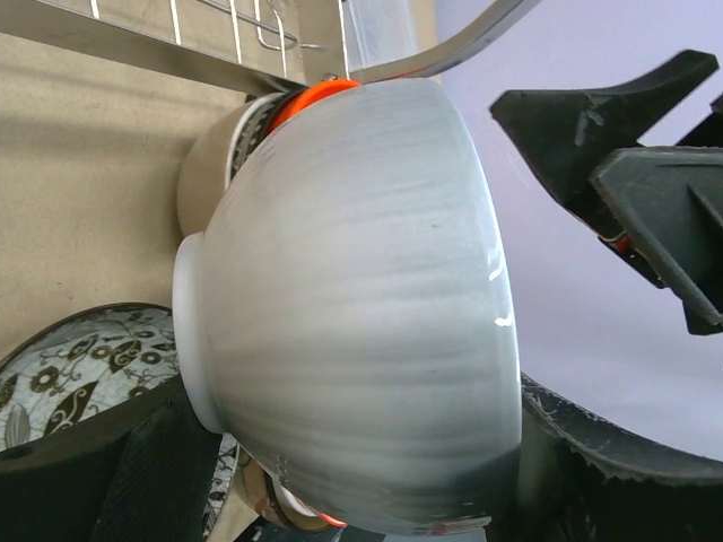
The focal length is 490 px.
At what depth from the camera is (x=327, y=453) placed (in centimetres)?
8.9

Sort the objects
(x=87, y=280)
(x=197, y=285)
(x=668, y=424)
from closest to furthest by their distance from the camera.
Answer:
(x=197, y=285) < (x=87, y=280) < (x=668, y=424)

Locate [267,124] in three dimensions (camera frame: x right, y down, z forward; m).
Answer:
(-0.042, -0.065, 0.220)

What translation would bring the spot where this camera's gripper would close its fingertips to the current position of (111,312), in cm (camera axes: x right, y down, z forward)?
(-8.6, -1.2, 2.5)

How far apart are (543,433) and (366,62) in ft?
1.179

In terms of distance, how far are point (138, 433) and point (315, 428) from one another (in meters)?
0.033

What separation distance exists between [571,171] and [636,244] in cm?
8.7

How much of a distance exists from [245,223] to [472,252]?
0.044 meters

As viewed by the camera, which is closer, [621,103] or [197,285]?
[197,285]

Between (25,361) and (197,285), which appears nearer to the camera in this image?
(197,285)

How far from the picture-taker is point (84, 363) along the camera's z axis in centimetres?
20.3

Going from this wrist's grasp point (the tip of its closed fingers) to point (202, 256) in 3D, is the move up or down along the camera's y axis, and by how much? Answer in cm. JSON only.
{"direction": "up", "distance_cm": 2.9}

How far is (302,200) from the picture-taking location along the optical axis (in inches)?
3.51

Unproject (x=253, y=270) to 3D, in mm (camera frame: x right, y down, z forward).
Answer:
(-20, 0, 91)

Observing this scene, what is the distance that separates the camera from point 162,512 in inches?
3.89

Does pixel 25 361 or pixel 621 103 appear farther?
pixel 621 103

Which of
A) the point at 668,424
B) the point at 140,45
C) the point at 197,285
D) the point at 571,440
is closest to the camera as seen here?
the point at 571,440

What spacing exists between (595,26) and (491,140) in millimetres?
188

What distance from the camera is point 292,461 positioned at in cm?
9.4

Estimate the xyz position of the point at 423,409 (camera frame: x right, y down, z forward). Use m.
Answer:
(0.010, 0.023, 0.081)

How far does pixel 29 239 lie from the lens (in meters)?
0.202

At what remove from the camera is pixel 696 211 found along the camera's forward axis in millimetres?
163

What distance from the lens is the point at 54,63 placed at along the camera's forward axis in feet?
0.699

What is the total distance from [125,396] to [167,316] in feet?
0.182

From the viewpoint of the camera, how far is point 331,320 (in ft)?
0.272

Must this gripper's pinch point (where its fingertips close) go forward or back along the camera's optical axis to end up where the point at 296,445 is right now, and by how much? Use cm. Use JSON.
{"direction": "back", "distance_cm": 5.6}

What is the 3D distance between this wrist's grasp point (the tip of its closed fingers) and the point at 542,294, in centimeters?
61.6
